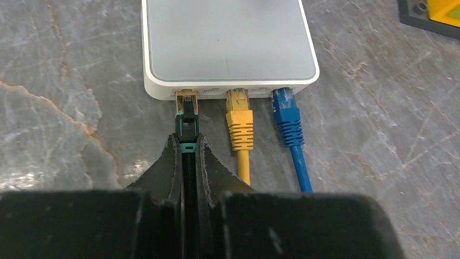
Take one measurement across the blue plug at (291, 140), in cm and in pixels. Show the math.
Actual size ~ 1.2 cm
Endpoints: (282, 142), (303, 139)
Apparent size = sqrt((303 - 282)**2 + (142 - 139)**2) = 21 px
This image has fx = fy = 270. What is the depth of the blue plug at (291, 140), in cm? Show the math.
Distance = focal length * actual size / apparent size = 270 * 1.2 / 21 = 15.4 cm
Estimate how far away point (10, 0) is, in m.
0.17
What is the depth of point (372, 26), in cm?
21.5
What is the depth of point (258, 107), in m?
0.17
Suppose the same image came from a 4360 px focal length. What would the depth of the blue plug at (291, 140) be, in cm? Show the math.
Distance = focal length * actual size / apparent size = 4360 * 1.2 / 21 = 249.1 cm
